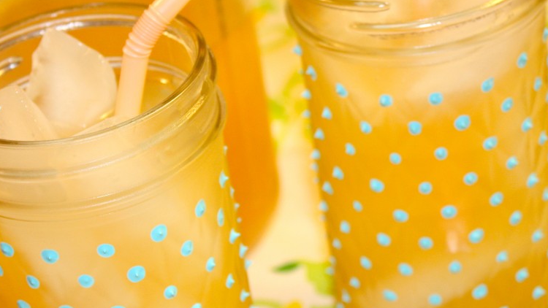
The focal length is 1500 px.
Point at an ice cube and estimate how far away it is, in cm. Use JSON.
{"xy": [71, 82], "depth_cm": 37.1}
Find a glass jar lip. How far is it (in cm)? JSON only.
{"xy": [63, 20], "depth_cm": 38.6}
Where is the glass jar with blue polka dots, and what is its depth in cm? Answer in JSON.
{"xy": [118, 285], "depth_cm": 35.3}
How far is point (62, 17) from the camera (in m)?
0.385
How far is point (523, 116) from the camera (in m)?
0.385
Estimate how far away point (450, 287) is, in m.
0.400
